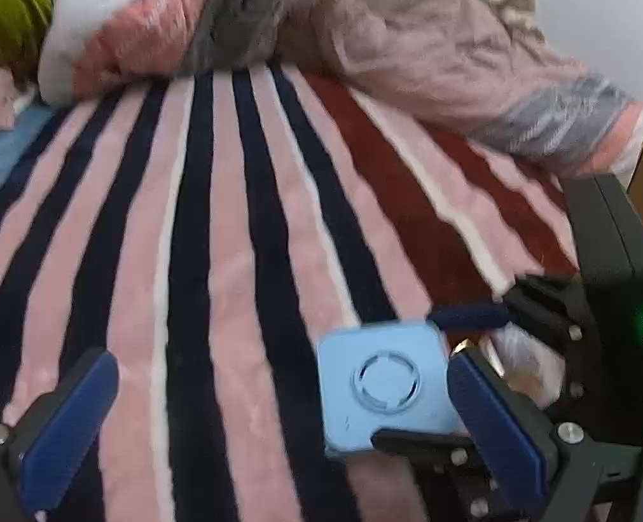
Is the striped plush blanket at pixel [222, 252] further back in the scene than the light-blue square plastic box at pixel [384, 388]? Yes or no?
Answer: Yes
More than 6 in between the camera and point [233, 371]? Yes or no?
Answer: Yes
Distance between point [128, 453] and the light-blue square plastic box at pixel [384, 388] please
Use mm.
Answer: 151 mm
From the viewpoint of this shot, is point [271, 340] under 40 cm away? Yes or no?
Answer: Yes
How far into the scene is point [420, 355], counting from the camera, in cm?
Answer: 23.1 cm
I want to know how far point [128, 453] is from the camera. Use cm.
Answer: 18.1 cm
